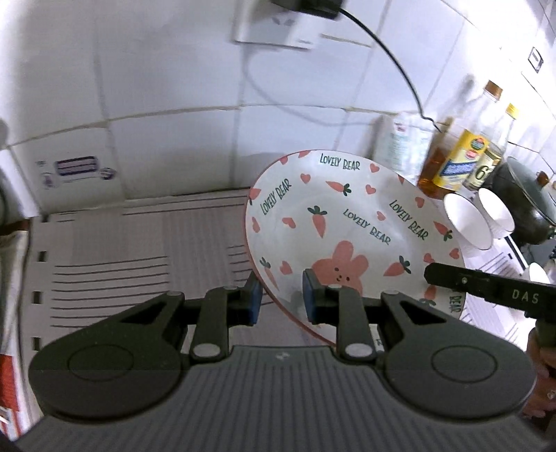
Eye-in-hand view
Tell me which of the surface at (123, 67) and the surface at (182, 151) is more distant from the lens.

The surface at (182, 151)

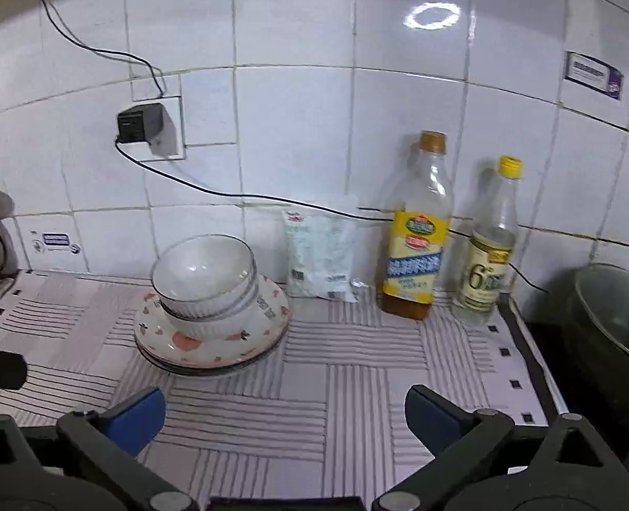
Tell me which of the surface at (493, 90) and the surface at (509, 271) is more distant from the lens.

The surface at (509, 271)

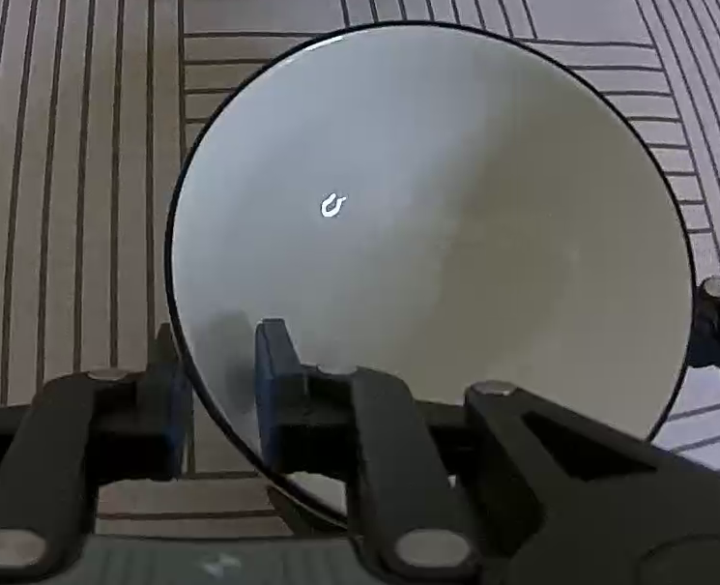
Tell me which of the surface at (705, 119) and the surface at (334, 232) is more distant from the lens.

The surface at (705, 119)

